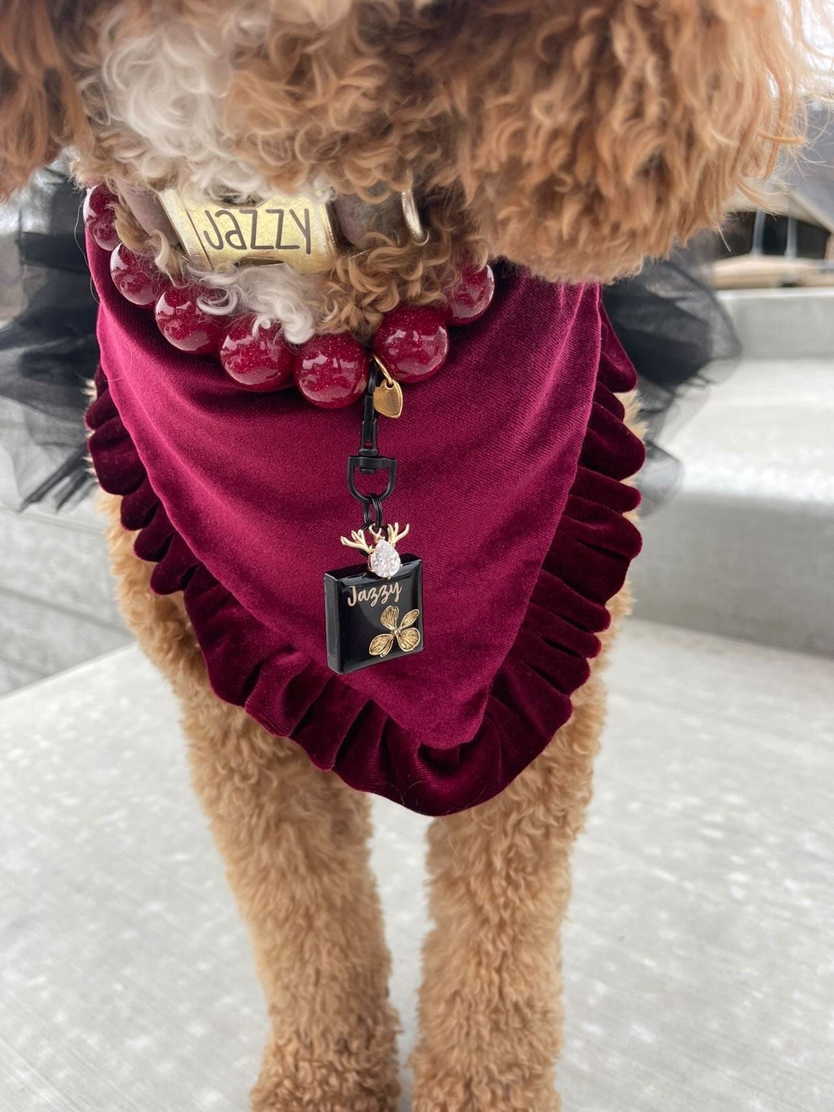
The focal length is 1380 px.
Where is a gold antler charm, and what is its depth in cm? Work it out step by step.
Position in the image: (379, 548)
Endpoints: (351, 534), (401, 562)
Size in the image = sqrt((401 - 351)^2 + (562 - 534)^2) = 57 px
True size ≈ 1.9 cm
Distance from the camera = focal length * true size / size in the image = 1380 * 1.9 / 57 = 46.0 cm
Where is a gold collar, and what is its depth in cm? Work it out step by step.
Position in the image: (277, 229)
Endpoints: (175, 231), (421, 225)
Size in the image = sqrt((421 - 175)^2 + (231 - 225)^2) = 246 px
True size ≈ 7.9 cm
Distance from the camera = focal length * true size / size in the image = 1380 * 7.9 / 246 = 44.3 cm
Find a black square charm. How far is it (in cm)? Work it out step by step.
Position in the image: (373, 615)
Endpoints: (328, 665), (421, 560)
Size in the image = sqrt((421 - 328)^2 + (665 - 560)^2) = 140 px
True size ≈ 4.7 cm
Distance from the camera = focal length * true size / size in the image = 1380 * 4.7 / 140 = 46.3 cm
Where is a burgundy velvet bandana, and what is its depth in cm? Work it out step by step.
Position in the image: (457, 497)
Endpoints: (92, 457), (618, 586)
Size in the image = sqrt((618 - 92)^2 + (586 - 457)^2) = 542 px
True size ≈ 19.7 cm
Distance from the camera = focal length * true size / size in the image = 1380 * 19.7 / 542 = 50.2 cm
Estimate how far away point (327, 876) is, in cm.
58.2
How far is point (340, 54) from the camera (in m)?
0.385
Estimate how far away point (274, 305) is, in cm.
45.4
